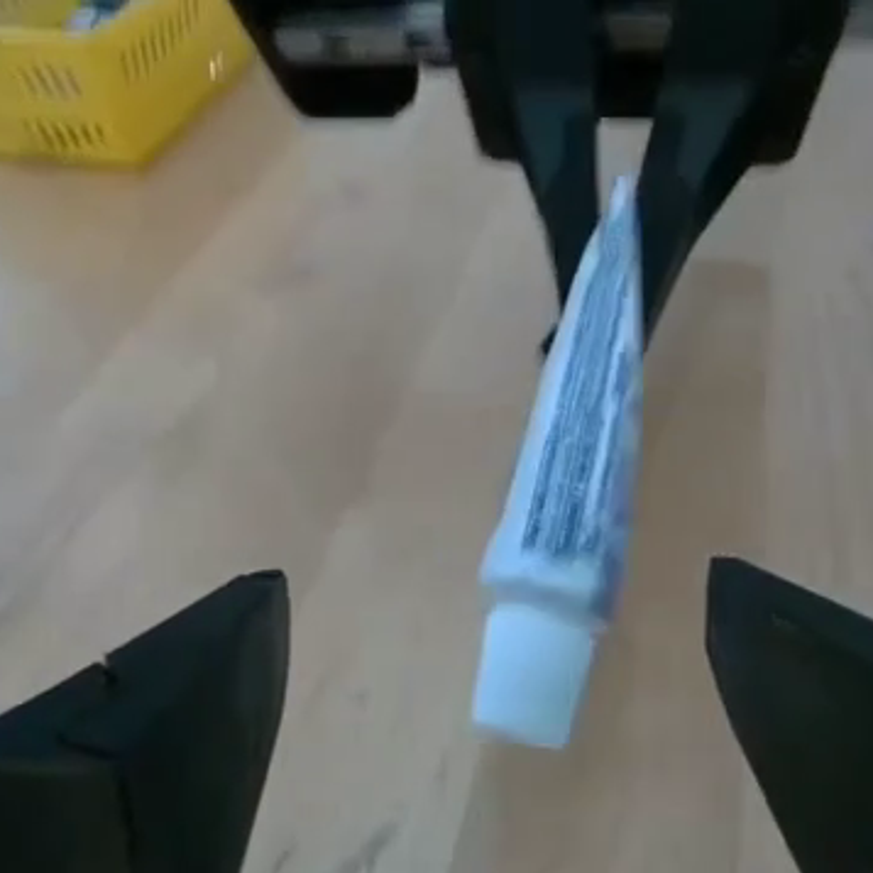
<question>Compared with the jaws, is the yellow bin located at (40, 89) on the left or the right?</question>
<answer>Left</answer>
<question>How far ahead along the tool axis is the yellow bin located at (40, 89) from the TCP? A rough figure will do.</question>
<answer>0.23 m</answer>
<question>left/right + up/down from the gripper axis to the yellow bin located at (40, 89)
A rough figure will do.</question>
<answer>0.16 m to the left, then 0.08 m up</answer>
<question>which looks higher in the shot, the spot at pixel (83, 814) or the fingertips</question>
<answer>The fingertips</answer>
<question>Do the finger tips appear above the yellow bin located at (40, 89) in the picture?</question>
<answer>No</answer>
